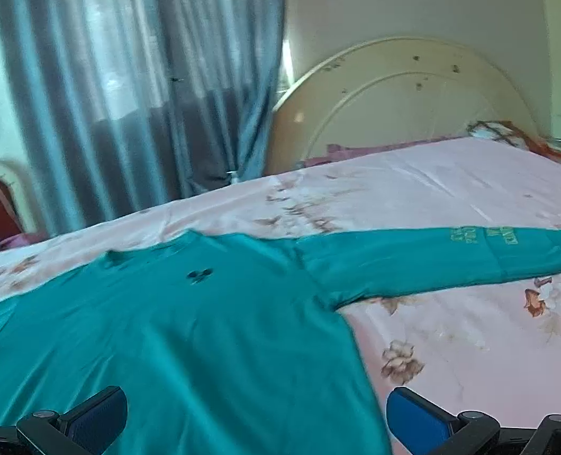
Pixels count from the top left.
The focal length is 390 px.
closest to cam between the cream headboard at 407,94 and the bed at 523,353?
The bed
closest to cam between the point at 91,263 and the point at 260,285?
The point at 260,285
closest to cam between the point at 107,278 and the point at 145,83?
The point at 107,278
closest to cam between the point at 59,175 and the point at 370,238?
The point at 370,238
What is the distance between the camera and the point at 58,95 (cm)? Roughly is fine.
160 cm
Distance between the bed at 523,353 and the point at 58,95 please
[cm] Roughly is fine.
196 cm
